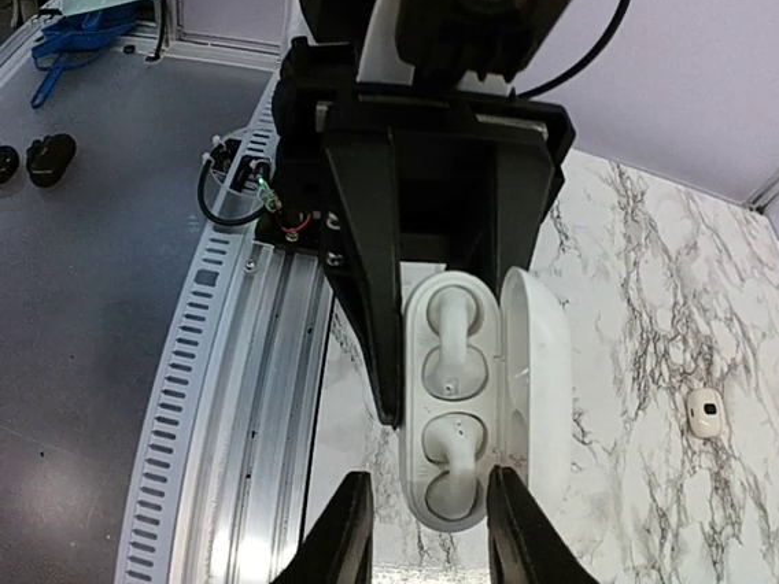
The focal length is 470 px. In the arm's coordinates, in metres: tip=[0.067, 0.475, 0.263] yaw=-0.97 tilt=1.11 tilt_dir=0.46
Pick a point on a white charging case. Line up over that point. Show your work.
White charging case: at (523, 406)
Spot straight below the gripper: (420, 497)
Offset right in the picture ≈ 0.016 m
Offset up in the picture ≈ 0.016 m
Picture right, in the arm's axes = (cos(yaw), sin(yaw)) = (cos(-0.97), sin(-0.97)) = (0.565, -0.825)
Picture up, in the arm's axes = (-sin(yaw), cos(yaw)) = (0.825, 0.565)
Move = offset right × picture right + offset up × picture up = 0.016 × (0.565, -0.825) + 0.016 × (0.825, 0.565) = (0.022, -0.004) m
Goal = tip + move = (0.067, 0.475) + (0.022, -0.004) = (0.089, 0.471) m
Distance to move = √(0.022² + (-0.004)²) = 0.022 m
Lined up before moving (within 0.02 m)? 0.022 ≥ 0.02, so no
